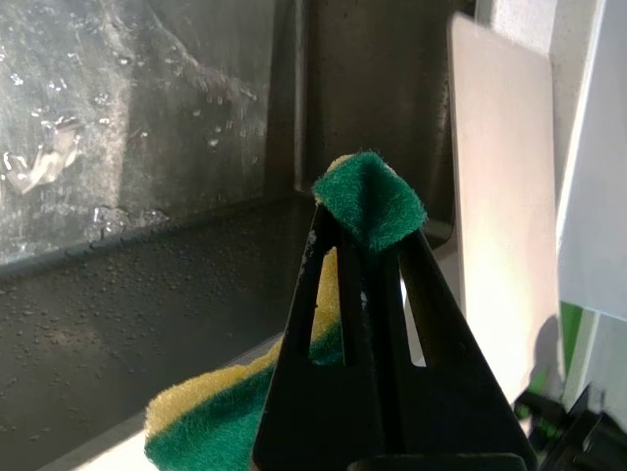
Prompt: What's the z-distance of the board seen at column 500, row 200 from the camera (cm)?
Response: 43.6cm.

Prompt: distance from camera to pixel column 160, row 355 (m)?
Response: 0.325m from the camera.

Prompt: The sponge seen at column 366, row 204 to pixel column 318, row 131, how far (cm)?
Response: Just about 47.1cm.

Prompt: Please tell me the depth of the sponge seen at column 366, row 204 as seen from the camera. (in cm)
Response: The camera is 11.4cm from the sponge seen at column 366, row 204.

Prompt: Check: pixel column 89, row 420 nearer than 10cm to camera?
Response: no

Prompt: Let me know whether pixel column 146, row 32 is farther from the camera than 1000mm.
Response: no

